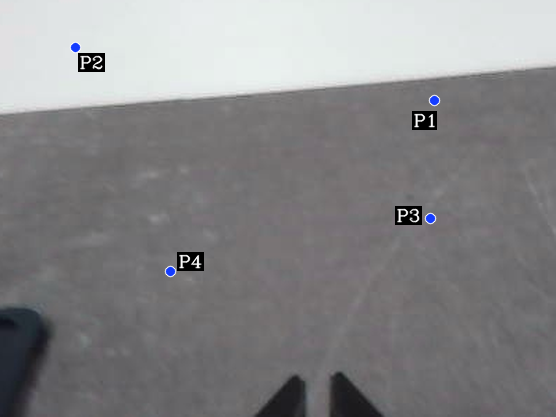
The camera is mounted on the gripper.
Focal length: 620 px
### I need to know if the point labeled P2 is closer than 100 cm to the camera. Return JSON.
{"estimate": true}

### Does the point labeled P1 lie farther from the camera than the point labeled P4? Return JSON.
{"estimate": true}

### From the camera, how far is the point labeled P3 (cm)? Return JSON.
{"estimate_cm": 43.6}

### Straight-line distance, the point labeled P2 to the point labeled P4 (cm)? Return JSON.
{"estimate_cm": 37.5}

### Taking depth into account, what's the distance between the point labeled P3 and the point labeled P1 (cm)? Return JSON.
{"estimate_cm": 25.9}

